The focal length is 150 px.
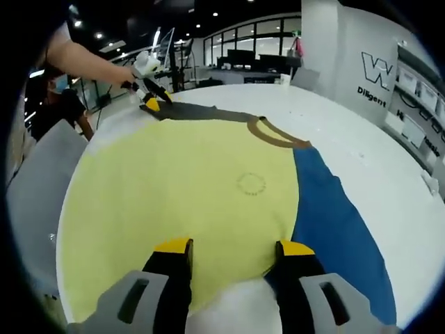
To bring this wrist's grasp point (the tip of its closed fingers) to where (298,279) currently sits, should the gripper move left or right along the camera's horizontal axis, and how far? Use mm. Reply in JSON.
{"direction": "right", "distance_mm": 24}

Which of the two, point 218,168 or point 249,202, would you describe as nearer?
point 249,202

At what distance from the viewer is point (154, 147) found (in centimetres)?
23.3

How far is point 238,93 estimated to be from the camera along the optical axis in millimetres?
519

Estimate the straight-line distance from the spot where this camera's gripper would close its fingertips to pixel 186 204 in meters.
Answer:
0.067

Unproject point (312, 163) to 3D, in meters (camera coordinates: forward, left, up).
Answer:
(0.193, -0.120, 0.015)

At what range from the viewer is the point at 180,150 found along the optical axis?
222 millimetres

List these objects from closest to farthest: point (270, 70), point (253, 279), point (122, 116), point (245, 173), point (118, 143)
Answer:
point (253, 279) → point (245, 173) → point (118, 143) → point (122, 116) → point (270, 70)

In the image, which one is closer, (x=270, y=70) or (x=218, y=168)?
(x=218, y=168)

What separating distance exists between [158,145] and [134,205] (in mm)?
127

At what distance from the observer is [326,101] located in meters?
0.595

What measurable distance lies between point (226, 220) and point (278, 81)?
2441mm

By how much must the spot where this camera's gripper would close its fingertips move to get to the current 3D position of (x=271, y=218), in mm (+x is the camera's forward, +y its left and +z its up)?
(7, -29, 13)

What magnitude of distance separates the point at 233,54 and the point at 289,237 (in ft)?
9.898

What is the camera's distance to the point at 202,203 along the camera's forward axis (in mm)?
151

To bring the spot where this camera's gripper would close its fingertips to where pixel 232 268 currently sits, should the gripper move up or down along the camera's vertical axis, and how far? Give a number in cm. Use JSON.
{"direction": "down", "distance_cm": 2.1}

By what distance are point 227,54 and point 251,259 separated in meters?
3.075

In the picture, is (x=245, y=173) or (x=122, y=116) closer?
(x=245, y=173)

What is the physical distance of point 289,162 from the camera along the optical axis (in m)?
0.198

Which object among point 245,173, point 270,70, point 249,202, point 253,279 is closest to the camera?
point 253,279

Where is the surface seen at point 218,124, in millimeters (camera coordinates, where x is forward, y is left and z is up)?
(285, 25, 99)

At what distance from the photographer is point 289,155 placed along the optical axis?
208 mm

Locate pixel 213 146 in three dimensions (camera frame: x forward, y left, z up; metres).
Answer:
(0.225, 0.027, 0.042)

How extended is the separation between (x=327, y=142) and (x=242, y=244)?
0.271 meters

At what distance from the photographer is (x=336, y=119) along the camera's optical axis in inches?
15.07

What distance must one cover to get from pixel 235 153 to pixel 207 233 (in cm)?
12.3

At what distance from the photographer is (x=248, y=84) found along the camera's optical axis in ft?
2.337
